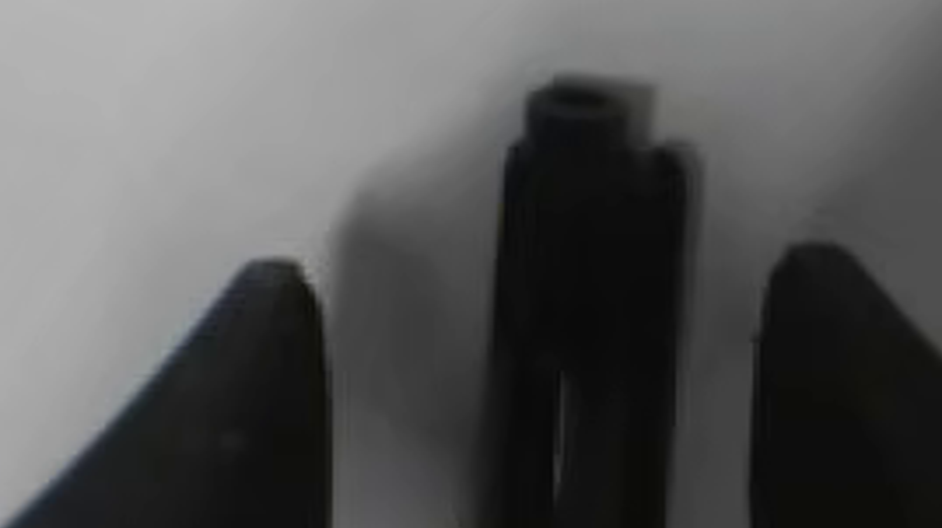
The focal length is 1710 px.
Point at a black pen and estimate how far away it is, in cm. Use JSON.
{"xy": [572, 477], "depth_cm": 12.0}
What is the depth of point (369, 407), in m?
0.13
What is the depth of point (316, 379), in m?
0.12
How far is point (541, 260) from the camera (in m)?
0.12
